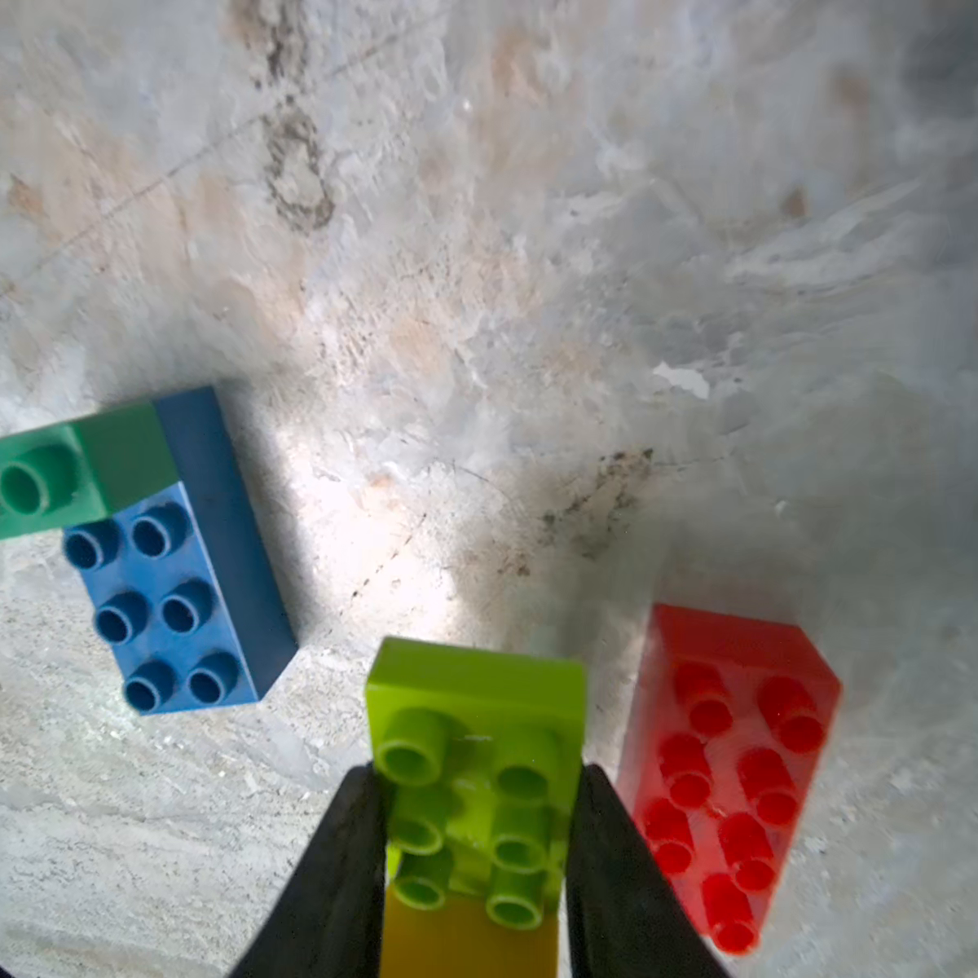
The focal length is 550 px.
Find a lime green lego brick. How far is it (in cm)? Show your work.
Position in the image: (476, 718)
Edges: (379, 772), (575, 799)
Apparent span = √((575 - 379)² + (799 - 772)²) = 198 px
Physical span ≈ 3.1 cm
Depth = focal length × physical span / apparent span = 550 × 3.1 / 198 = 8.6 cm
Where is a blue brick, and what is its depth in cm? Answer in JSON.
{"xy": [171, 565], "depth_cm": 11.2}
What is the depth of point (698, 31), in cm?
9.0
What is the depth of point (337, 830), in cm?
7.8
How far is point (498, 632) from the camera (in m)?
0.127
